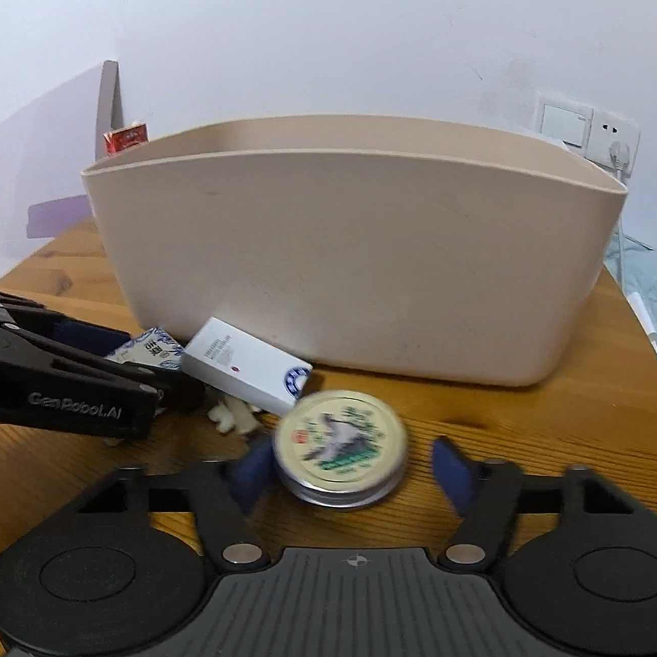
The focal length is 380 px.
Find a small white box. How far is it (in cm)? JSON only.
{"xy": [226, 357], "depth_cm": 17.2}
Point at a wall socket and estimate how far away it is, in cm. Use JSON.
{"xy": [608, 129], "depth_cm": 39.6}
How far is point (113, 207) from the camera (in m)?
0.152
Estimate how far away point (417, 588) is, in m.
0.049
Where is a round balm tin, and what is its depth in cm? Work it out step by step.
Position in the image: (341, 444)
Edge pixels: (274, 449), (407, 449)
Size in the image = 407 − 274 = 133 px
True size ≈ 4.7 cm
Distance from the camera = focal length × true size / size in the image = 380 × 4.7 / 133 = 13.4 cm
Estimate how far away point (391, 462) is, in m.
0.127
